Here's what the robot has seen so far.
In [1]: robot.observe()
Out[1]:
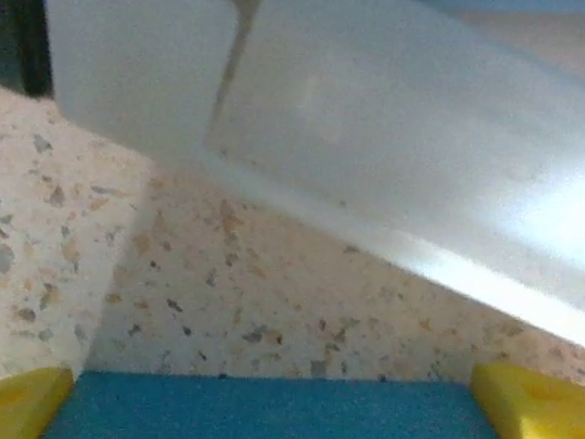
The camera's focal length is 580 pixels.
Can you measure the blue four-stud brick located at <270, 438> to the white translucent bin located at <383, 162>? 0.046 m.
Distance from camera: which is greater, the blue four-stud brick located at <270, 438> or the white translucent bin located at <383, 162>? The blue four-stud brick.
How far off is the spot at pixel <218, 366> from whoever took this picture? 0.096 m.
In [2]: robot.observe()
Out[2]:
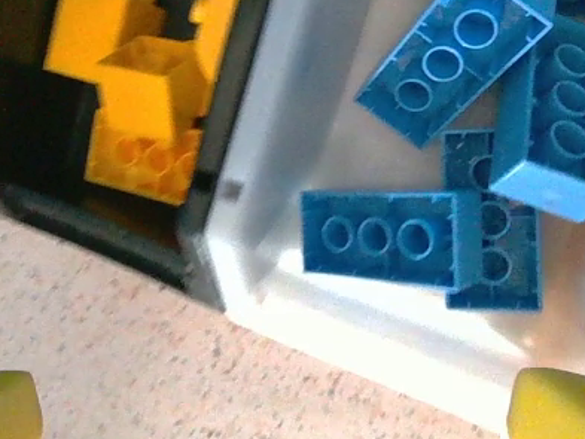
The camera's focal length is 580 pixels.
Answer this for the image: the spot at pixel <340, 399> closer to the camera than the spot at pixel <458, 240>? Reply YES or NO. NO.
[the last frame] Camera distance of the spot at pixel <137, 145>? 0.241 m.
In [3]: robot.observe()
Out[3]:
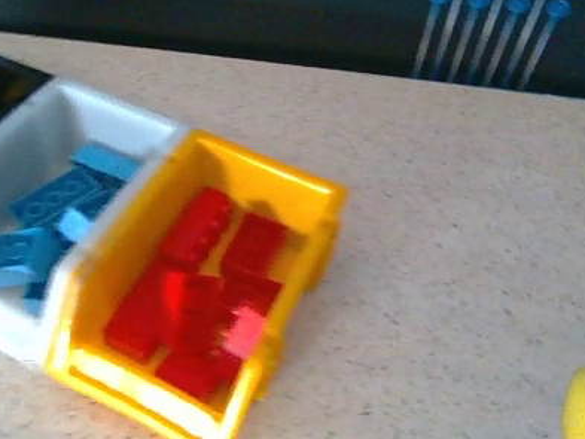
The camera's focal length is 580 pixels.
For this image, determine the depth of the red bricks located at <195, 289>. 0.367 m.
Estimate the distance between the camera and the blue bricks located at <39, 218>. 0.414 m.
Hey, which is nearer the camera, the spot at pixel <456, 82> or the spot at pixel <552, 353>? The spot at pixel <552, 353>.
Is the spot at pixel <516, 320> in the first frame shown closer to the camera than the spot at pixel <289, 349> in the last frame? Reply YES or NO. YES.
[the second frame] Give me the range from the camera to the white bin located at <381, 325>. 0.231 m.
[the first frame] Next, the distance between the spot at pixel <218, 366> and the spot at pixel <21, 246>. 0.037 m.
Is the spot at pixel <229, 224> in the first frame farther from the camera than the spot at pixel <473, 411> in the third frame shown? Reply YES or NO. NO.
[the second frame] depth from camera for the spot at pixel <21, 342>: 0.301 m.
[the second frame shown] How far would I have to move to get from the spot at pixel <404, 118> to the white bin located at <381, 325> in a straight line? 0.080 m.
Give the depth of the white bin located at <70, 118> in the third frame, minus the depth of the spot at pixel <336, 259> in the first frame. 0.348 m.
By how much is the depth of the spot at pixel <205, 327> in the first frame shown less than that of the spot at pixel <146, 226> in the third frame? 0.277 m.
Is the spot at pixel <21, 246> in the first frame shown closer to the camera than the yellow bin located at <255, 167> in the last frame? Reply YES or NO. YES.
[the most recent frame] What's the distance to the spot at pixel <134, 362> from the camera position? 0.372 m.
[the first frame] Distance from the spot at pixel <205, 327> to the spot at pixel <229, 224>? 0.018 m.
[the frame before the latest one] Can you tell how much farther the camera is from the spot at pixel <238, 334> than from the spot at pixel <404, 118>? 0.056 m.
